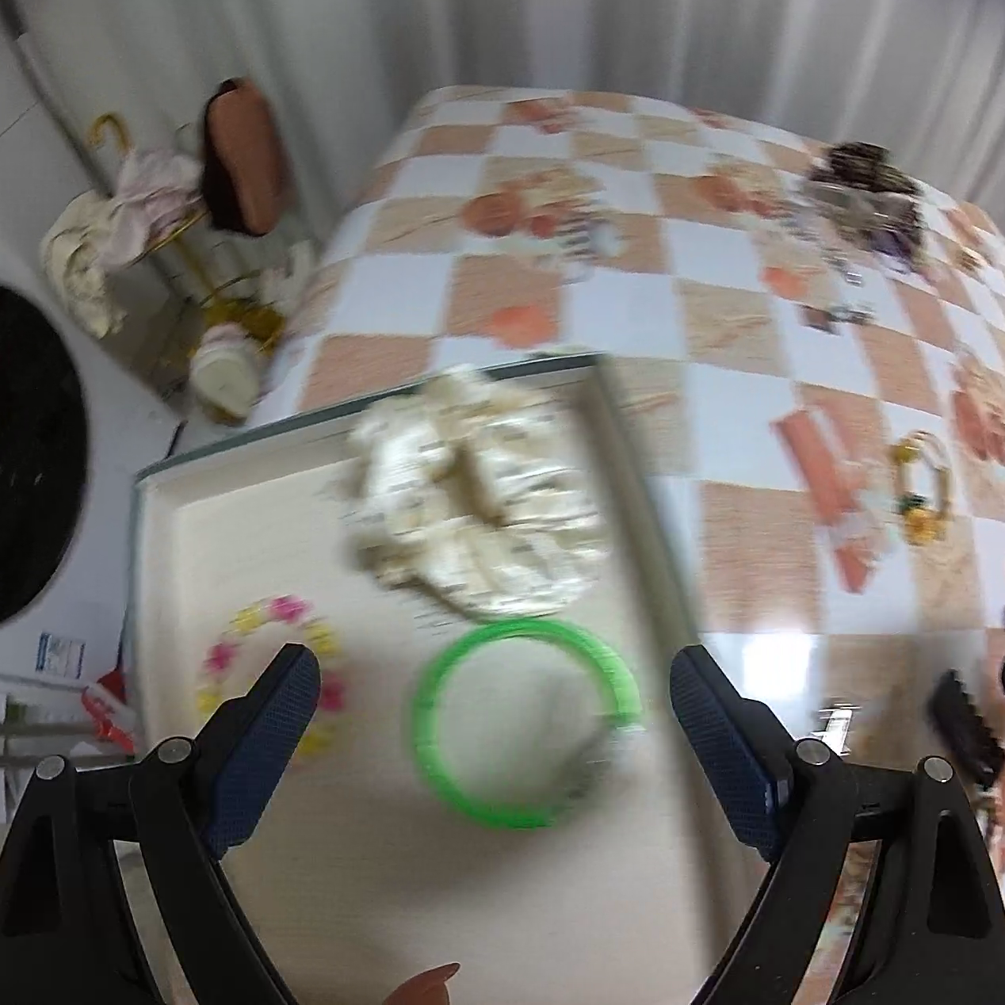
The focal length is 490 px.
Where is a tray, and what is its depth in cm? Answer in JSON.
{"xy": [362, 884], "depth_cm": 14.7}
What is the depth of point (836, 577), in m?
0.184
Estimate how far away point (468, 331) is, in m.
0.237
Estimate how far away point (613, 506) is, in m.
0.196
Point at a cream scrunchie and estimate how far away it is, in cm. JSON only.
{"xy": [468, 506], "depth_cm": 16.8}
